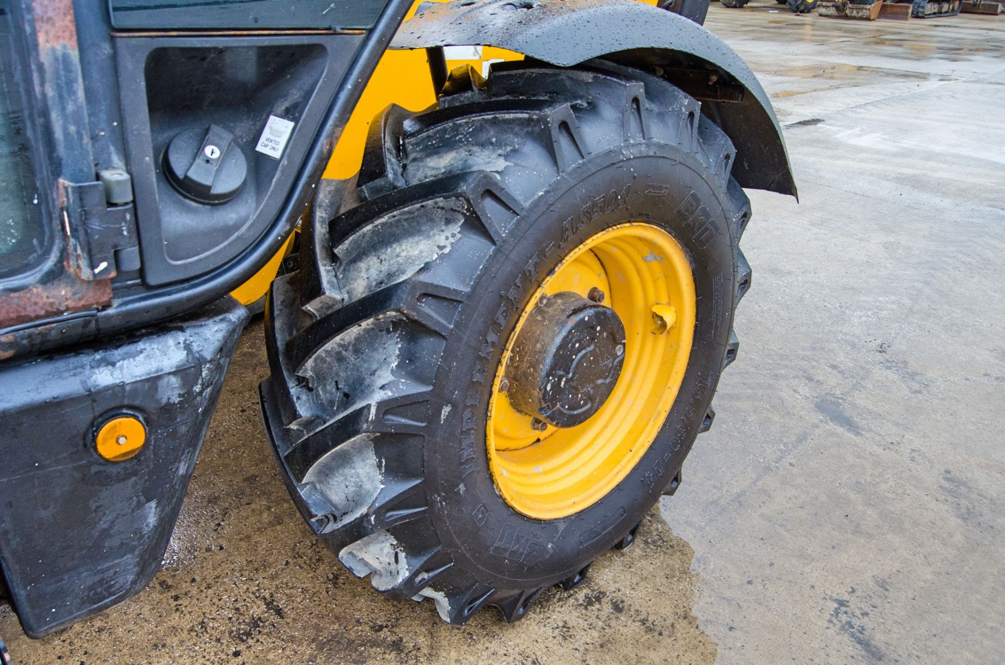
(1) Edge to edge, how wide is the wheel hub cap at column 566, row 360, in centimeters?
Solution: 25.7
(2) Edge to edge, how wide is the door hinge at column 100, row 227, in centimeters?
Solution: 10.1
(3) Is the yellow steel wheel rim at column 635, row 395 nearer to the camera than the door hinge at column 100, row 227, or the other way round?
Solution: door hinge
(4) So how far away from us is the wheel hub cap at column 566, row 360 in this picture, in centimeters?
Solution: 222.3
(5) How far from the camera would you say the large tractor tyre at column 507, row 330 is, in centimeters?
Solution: 204.1
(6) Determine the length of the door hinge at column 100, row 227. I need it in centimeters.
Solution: 15.2
